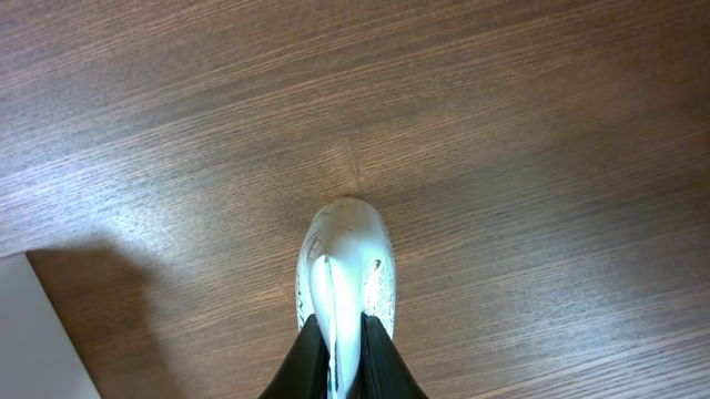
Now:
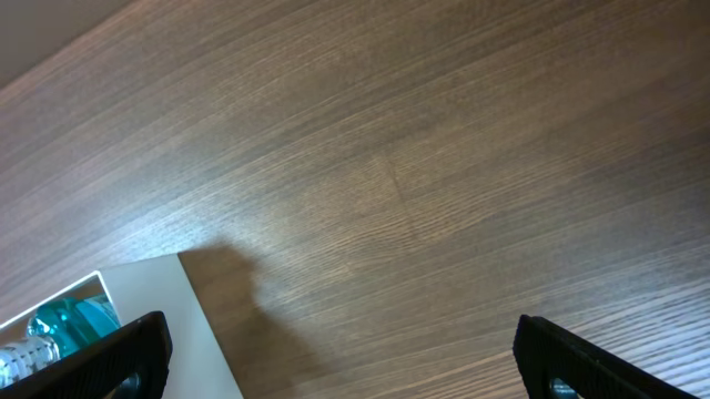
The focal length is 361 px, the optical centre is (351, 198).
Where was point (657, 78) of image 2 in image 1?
[693, 93]
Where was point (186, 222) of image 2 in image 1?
[42, 207]
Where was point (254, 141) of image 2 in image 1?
[156, 98]
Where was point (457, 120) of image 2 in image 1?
[451, 110]
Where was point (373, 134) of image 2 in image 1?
[335, 113]
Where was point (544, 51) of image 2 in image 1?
[573, 34]
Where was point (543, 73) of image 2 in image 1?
[566, 64]
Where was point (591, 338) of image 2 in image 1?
[559, 385]
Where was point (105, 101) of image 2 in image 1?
out of view
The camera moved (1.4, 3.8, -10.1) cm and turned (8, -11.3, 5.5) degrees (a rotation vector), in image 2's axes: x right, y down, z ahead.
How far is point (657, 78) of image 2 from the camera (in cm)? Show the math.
Same point in image 1: (693, 93)
Lens distortion: small
Without the rotation = (693, 93) rotated by (-8, 11.3, -5.5) degrees = (828, 85)
Disparity in x = 828 - 657 = 171 px
Pixels from centre = 828 - 351 = 477 px
Depth = (focal length * move right - pixels from centre * move ahead) / disparity = (361 * 1.4 - 477 * (-10.1)) / 171 = (505.4 - (-4817.7)) / 171 = 5323.1 / 171 = 31.1 cm
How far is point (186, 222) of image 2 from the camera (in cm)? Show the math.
Same point in image 1: (42, 207)
Lens distortion: small
Without the rotation = (42, 207) rotated by (-8, 11.3, -5.5) degrees = (149, 277)
Disparity in y = 277 - 222 = 55 px
Pixels from centre = 277 - 198 = 79 px
Depth = (focal length * move down - pixels from centre * move ahead) / disparity = (361 * 3.8 - 79 * (-10.1)) / 55 = (1371.8 - (-797.9)) / 55 = 2169.7 / 55 = 39.4 cm
